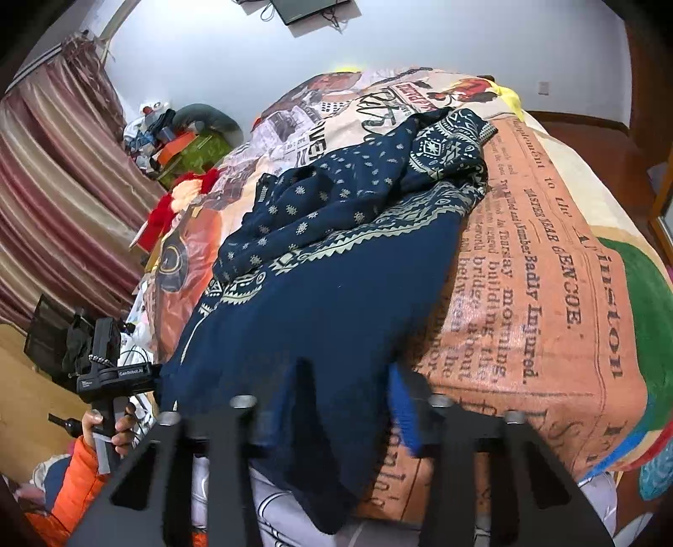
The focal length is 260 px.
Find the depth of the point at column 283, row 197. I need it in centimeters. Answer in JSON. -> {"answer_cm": 26.5}
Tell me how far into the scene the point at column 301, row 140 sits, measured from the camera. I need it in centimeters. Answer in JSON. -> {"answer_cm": 50.9}
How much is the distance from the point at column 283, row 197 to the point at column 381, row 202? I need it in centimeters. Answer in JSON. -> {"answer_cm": 10.6}
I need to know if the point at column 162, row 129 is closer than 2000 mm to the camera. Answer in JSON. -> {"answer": true}
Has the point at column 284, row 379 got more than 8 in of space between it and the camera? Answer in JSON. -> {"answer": false}
